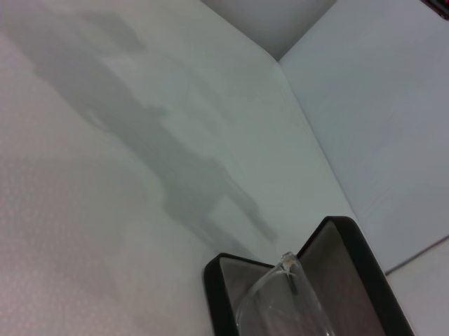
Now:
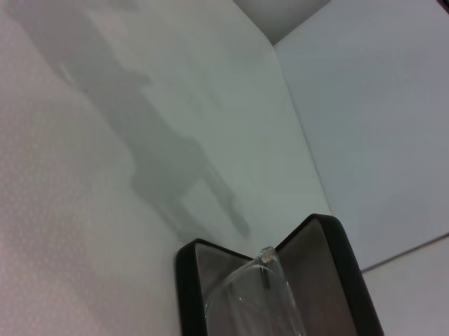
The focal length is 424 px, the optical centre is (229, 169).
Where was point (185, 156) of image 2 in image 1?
[206, 175]
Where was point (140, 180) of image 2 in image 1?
[169, 202]
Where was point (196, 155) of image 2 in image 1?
[216, 173]
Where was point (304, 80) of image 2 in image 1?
[311, 89]
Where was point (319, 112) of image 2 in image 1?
[330, 117]
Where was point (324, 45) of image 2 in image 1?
[326, 53]
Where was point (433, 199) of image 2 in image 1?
out of view
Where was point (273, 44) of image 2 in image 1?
[278, 60]
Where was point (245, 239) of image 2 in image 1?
[273, 245]
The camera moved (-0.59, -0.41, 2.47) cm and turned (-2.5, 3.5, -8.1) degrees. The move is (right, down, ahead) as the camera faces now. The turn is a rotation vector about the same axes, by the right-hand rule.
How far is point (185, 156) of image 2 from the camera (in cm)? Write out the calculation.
Match in image 1: (206, 175)
Lens distortion: small
Without the rotation = (206, 175) rotated by (2.5, -3.5, 8.1) degrees = (181, 151)
Disparity in y = 151 - 156 = -5 px, too small to triangulate
Depth: about 31.6 cm
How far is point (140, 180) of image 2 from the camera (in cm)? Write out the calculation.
Match in image 1: (169, 202)
Lens distortion: small
Without the rotation = (169, 202) rotated by (2.5, -3.5, 8.1) degrees = (140, 173)
Disparity in y = 173 - 180 = -7 px, too small to triangulate
Depth: about 26.1 cm
